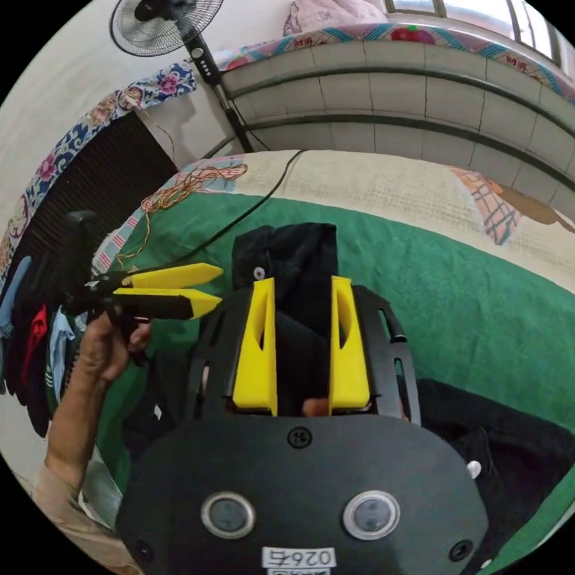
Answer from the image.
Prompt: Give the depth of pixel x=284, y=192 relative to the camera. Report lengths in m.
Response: 0.473m.

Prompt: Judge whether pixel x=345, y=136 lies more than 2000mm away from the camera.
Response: No.

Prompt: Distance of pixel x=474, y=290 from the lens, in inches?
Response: 8.5in.

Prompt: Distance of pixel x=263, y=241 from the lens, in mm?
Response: 345mm.

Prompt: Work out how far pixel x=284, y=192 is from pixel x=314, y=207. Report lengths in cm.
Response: 11.8cm.

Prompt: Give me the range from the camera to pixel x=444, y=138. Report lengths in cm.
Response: 61.3cm.

